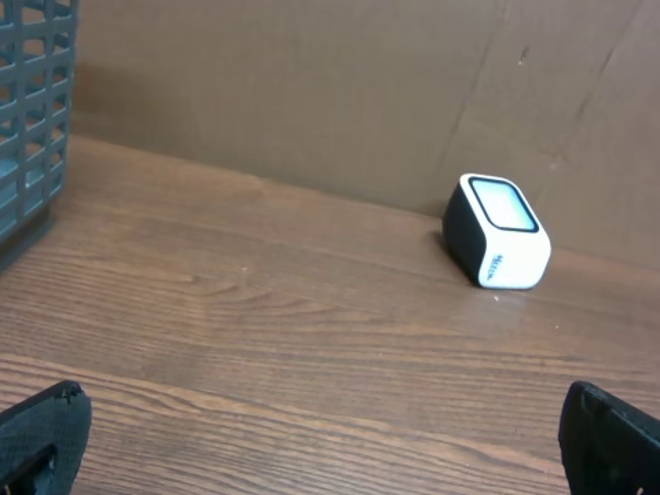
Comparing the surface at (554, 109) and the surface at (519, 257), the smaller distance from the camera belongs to the surface at (519, 257).
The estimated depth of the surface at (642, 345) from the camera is 470 millimetres.
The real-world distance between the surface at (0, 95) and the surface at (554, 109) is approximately 575 millimetres.
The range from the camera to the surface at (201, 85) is 570 millimetres.
